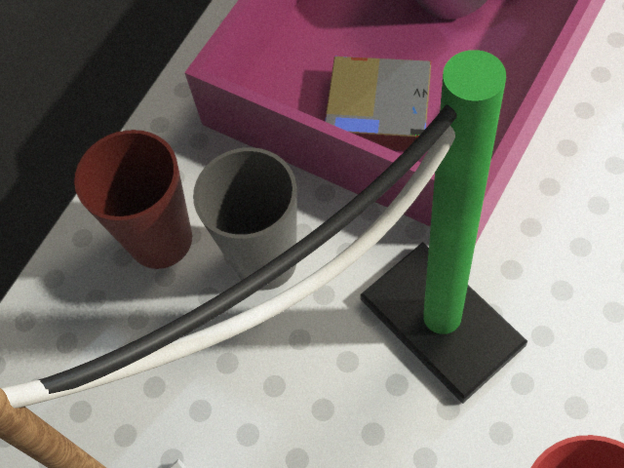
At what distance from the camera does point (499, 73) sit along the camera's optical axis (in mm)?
402

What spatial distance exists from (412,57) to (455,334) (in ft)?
0.879

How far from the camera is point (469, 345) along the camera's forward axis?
2.149ft

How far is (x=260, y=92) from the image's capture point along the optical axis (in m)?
0.788

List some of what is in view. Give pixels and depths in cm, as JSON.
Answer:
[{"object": "box", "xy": [379, 98], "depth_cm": 74.4}]

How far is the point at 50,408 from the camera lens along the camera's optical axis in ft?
2.216

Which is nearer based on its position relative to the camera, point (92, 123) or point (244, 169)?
point (244, 169)

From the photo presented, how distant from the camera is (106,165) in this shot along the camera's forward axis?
2.198ft

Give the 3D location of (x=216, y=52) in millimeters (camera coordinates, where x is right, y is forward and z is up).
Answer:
(-78, 729, 149)

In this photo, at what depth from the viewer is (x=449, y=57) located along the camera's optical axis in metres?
0.789

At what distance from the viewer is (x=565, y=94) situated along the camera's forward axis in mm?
765

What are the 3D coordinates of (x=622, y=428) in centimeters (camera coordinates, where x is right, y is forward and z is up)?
(22.1, 63.4, -13.9)

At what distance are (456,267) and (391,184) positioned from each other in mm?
157

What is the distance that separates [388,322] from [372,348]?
0.024 meters

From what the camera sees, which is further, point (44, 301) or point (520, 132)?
point (44, 301)

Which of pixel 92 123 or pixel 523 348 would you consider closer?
pixel 523 348

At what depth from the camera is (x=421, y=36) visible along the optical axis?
0.801 meters

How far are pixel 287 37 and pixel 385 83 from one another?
0.118 meters
